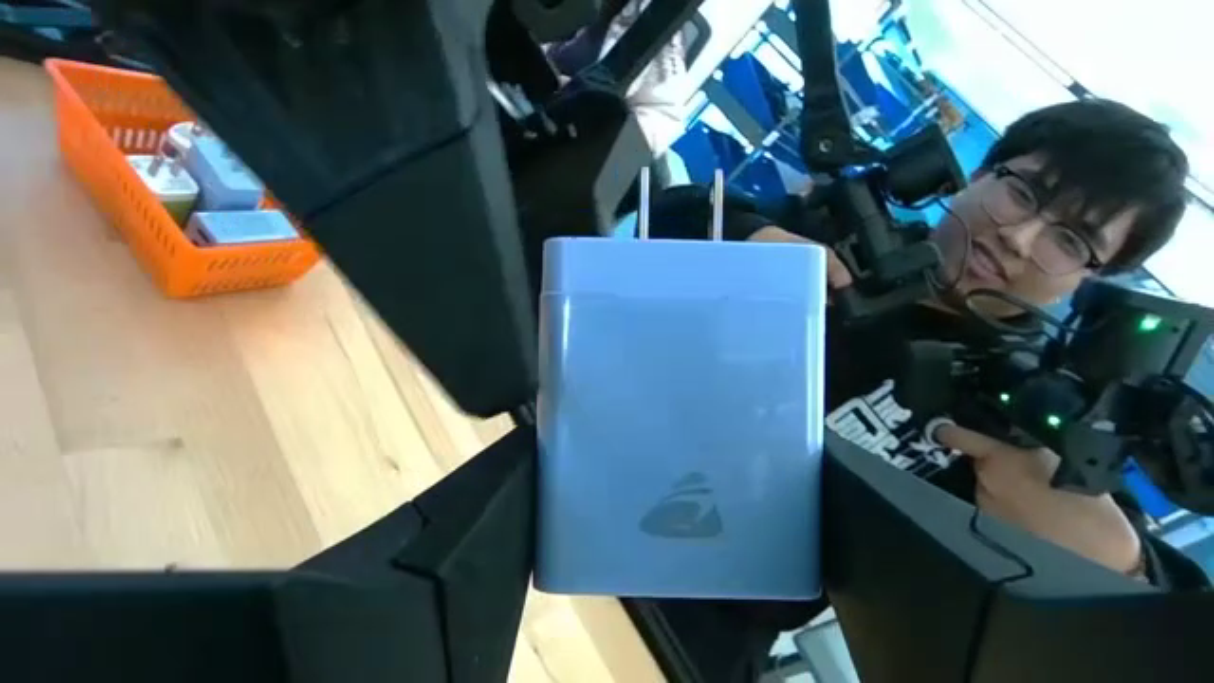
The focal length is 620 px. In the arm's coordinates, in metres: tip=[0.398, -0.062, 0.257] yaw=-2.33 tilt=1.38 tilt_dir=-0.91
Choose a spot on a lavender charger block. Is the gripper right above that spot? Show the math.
Lavender charger block: pixel (685, 418)
Where the gripper would land: (669, 454)
Error right in the picture ≈ -0.009 m (measured parallel to the ground, though from here the point appears right of the landing spot)
Error up in the picture ≈ -0.008 m (measured parallel to the ground, though from here the point appears above the landing spot)
Picture right, in the arm's axes = (cos(yaw), sin(yaw)) = (cos(-2.33), sin(-2.33)) = (-0.688, -0.725)
Picture up, in the arm's axes = (-sin(yaw), cos(yaw)) = (0.725, -0.688)
Move = error right × picture right + error up × picture up = -0.009 × (-0.688, -0.725) + (-0.008) × (0.725, -0.688) = (0.000, 0.012) m
Target = tip + move = (0.398, -0.062) + (0.000, 0.012) = (0.398, -0.050) m
Distance to move = √(0.000² + 0.012²) = 0.012 m
Lined up (within 0.02 m)? 0.012 < 0.02, so yes
